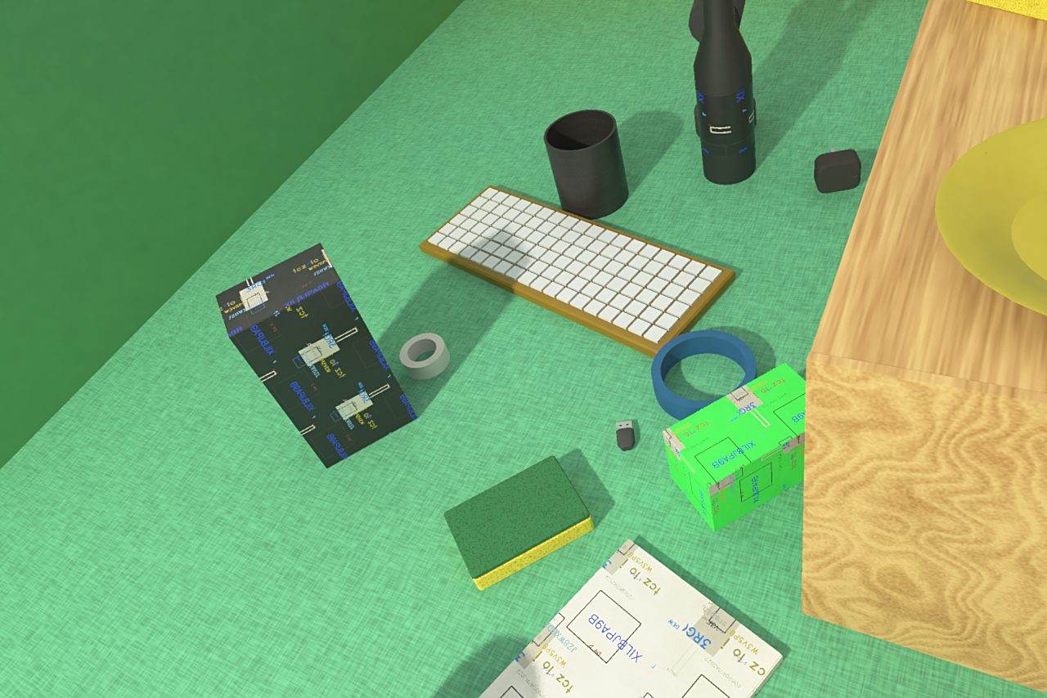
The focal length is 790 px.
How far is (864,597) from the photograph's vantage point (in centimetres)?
51.1

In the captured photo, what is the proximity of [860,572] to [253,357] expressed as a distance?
0.48 m

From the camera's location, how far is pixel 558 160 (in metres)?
0.88

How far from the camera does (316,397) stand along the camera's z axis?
2.330ft

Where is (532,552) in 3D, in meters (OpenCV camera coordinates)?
(0.008, 0.164, 0.635)

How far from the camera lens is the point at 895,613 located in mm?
508

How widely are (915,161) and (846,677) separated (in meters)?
0.34

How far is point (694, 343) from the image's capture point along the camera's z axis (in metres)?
0.74

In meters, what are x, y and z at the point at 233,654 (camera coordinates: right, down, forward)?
(-0.241, 0.254, 0.656)

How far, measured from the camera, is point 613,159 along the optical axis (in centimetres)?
88.7

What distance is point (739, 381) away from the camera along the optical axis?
2.359ft

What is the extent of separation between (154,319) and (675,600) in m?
0.76

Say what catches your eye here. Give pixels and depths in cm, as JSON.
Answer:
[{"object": "box", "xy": [741, 447], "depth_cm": 59.3}]

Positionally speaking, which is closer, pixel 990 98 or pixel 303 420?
pixel 990 98

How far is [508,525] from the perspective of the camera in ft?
2.12

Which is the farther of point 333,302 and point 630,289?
point 630,289

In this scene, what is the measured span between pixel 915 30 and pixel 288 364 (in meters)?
0.91

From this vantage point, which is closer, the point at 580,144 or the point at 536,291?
the point at 536,291
